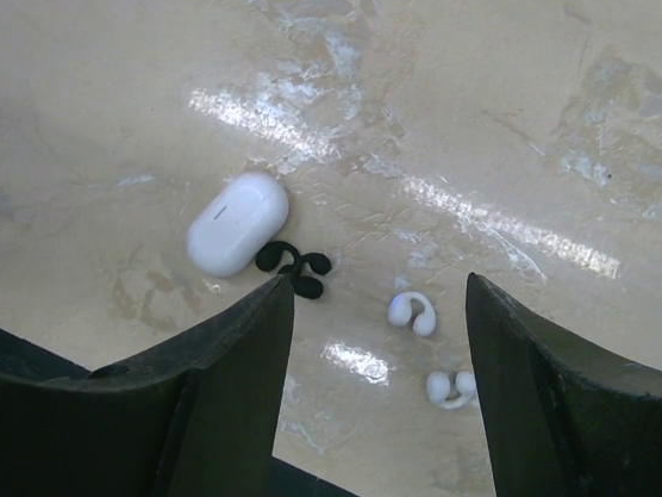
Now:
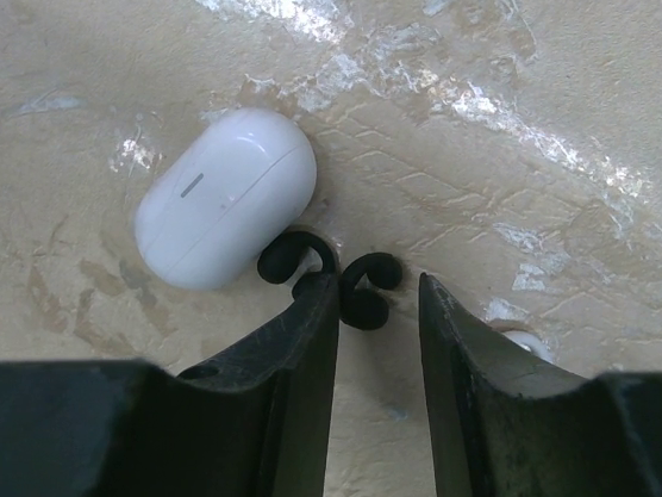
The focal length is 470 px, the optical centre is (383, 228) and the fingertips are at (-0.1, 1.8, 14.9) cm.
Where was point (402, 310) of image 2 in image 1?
[341, 286]
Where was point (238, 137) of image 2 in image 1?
[245, 186]
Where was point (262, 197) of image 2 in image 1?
[258, 218]
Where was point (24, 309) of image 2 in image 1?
[109, 305]
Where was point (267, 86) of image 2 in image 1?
[260, 162]
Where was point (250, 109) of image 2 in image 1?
[251, 172]
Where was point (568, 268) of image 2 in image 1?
[437, 253]
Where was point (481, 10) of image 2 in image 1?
[374, 115]
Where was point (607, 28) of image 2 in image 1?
[442, 120]
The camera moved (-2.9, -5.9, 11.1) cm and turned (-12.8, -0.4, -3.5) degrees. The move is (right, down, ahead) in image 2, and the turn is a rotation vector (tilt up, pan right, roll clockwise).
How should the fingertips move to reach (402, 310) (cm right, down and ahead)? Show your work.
Same point in image 1: (341, 286)
Lens distortion: small
With the camera's turn undone = (341, 286) rotated by (12.8, 0.4, 3.5) degrees = (344, 178)
Disparity in y = 178 - 310 = -132 px
Pixels from centre = 178 - 228 = -50 px
Depth = (focal length * move down - pixels from centre * move ahead) / disparity = (470 * (-5.9) - (-50) * 11.1) / (-132) = (-2773 - (-555)) / (-132) = -2218 / (-132) = 16.8 cm
Right of the camera = (x - centre x) * depth / focal length = (402 - 383) * 16.8 / 470 = 0.7 cm
Down from the camera = (y - centre y) * depth / focal length = (310 - 228) * 16.8 / 470 = 2.9 cm
From the fingertips = (right, down, depth) - fingertips = (0.7, 2.9, 16.8) - (-0.1, 1.8, 14.9) = (0.8, 1.1, 1.9) cm
Is that point where the fingertips would close? no
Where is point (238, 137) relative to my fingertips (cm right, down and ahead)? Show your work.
Same point in image 1: (245, 186)
Lens distortion: small
With the camera's turn undone = (245, 186) rotated by (12.8, 0.4, 3.5) degrees = (248, 68)
Disparity in y = 68 - 137 = -69 px
Pixels from centre = 68 - 228 = -160 px
Depth = (focal length * move down - pixels from centre * move ahead) / disparity = (470 * (-5.9) - (-160) * 11.1) / (-69) = (-2773 - (-1776)) / (-69) = -997 / (-69) = 14.4 cm
Right of the camera = (x - centre x) * depth / focal length = (238 - 383) * 14.4 / 470 = -4.4 cm
Down from the camera = (y - centre y) * depth / focal length = (137 - 228) * 14.4 / 470 = -2.8 cm
From the fingertips = (right, down, depth) - fingertips = (-4.4, -2.8, 14.4) - (-0.1, 1.8, 14.9) = (-4.3, -4.6, -0.5) cm
Is that point where the fingertips would close? no
